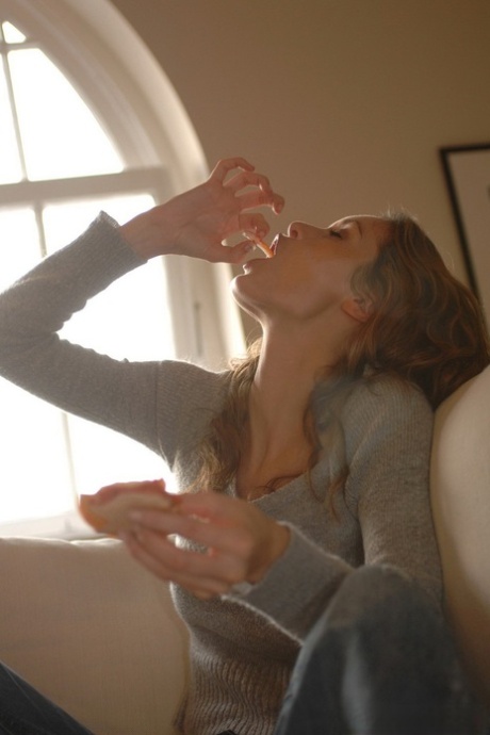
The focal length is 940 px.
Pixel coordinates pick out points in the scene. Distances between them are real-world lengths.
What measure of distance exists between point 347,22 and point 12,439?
1.62 meters

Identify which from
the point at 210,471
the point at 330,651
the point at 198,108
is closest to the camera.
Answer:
the point at 330,651

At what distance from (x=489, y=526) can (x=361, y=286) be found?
63 centimetres

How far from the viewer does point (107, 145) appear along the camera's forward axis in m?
3.00

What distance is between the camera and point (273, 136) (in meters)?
2.75

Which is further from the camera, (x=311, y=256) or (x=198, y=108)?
(x=198, y=108)

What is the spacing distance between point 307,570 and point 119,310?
1.99m

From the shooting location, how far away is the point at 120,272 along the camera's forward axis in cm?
177

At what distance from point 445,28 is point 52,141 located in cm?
128

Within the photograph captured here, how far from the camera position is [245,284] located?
5.37ft

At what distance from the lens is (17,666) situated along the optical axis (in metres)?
1.66

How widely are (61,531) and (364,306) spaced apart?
1.44 m

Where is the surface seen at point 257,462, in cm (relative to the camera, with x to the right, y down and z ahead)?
(2, 16, 160)

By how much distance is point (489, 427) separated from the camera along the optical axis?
1214 mm

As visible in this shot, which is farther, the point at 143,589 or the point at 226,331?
the point at 226,331

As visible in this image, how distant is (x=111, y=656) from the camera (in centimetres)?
170

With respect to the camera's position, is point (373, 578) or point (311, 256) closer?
point (373, 578)

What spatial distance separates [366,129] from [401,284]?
1.28 meters

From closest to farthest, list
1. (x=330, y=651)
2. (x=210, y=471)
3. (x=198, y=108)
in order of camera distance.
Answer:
(x=330, y=651) → (x=210, y=471) → (x=198, y=108)

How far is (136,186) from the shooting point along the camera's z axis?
296cm

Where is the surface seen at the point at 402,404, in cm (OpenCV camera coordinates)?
(24, 6, 145)

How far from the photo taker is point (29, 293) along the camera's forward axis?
5.64 feet

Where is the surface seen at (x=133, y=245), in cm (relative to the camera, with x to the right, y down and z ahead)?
(-21, -23, 178)
